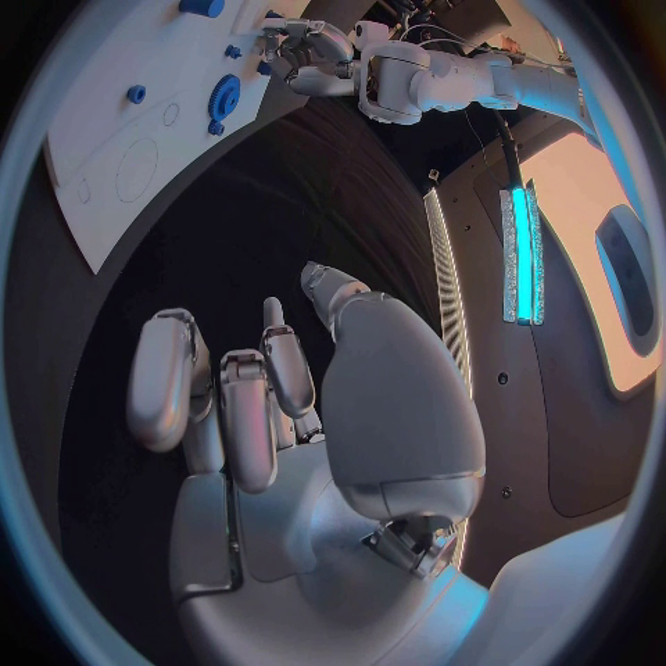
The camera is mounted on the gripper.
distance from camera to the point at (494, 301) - 125cm
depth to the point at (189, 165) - 21cm
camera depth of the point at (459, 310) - 153cm
